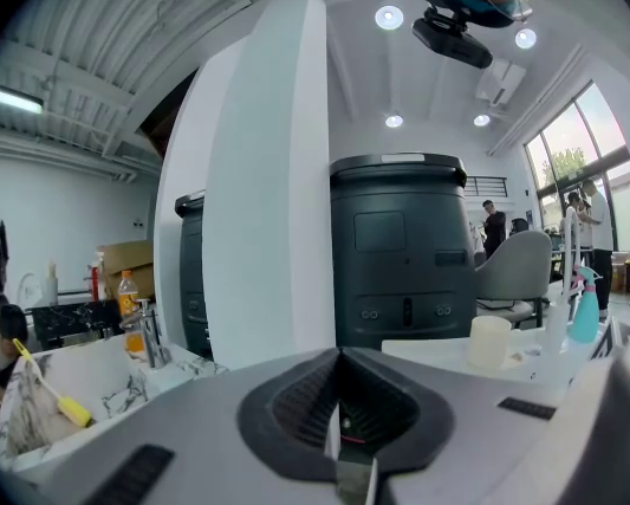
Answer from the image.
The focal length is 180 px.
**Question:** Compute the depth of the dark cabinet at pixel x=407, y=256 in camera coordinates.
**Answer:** 18.7 in.

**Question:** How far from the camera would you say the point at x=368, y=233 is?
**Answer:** Roughly 20.3 in.

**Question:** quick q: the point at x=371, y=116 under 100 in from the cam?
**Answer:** no

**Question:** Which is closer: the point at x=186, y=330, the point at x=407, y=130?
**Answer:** The closer one is the point at x=186, y=330.

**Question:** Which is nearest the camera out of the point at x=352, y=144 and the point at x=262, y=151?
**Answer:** The closer one is the point at x=262, y=151.

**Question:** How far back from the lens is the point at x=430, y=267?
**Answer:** The depth is 18.0 in.

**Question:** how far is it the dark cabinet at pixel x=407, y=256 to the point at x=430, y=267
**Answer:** Just about 3.2 in.

